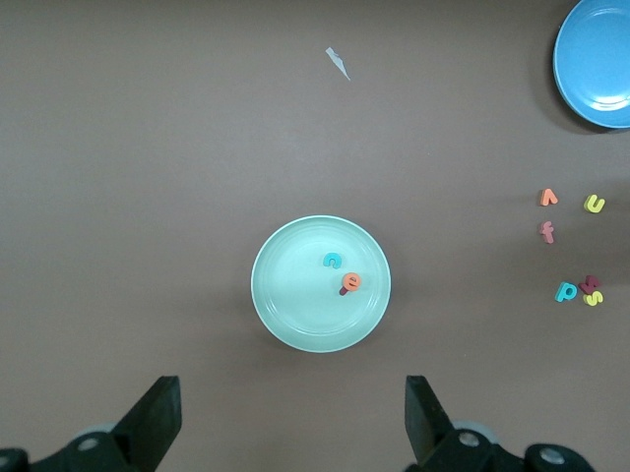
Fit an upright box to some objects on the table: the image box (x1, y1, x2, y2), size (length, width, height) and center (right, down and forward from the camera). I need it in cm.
- mint green plate: [251, 215, 391, 353], [19.2, 19.2, 2.2], [0.9, 6.9, 55.2] cm

